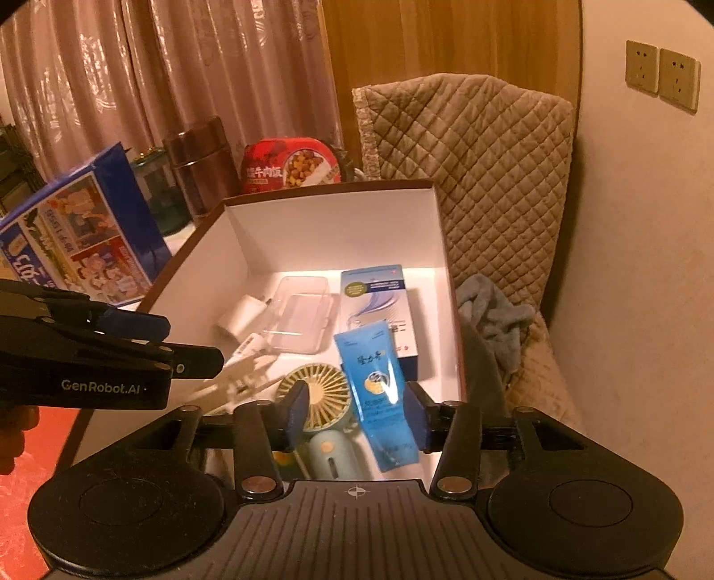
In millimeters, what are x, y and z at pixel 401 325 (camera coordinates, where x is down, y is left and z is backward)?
(14, -39, -286)

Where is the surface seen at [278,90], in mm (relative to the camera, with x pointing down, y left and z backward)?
(-868, 306, -1110)

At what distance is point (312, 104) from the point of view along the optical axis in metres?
1.237

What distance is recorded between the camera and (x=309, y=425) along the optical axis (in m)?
0.239

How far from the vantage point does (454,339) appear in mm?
192

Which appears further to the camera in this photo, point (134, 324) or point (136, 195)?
point (136, 195)

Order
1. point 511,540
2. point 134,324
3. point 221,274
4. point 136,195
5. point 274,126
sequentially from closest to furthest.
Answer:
point 511,540 < point 134,324 < point 221,274 < point 136,195 < point 274,126

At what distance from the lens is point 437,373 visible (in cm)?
29.2

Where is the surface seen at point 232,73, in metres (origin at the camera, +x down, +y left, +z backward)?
(-0.955, 0.501, -1.051)

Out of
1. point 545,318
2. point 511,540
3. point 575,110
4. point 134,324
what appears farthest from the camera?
point 545,318

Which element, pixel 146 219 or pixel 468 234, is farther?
pixel 468 234

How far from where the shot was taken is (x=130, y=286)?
0.415 m

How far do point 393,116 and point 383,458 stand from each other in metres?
0.498

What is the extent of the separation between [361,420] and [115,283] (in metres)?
0.416

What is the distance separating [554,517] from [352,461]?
19.4cm

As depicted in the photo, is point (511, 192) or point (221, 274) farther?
point (511, 192)

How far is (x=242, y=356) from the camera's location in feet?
1.000

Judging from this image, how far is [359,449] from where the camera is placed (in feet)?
0.816

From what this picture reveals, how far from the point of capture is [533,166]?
516 millimetres

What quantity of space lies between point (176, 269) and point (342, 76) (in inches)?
17.18

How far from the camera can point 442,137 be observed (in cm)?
50.0

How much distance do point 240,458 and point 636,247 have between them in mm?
656

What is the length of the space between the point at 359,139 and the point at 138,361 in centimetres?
55.8
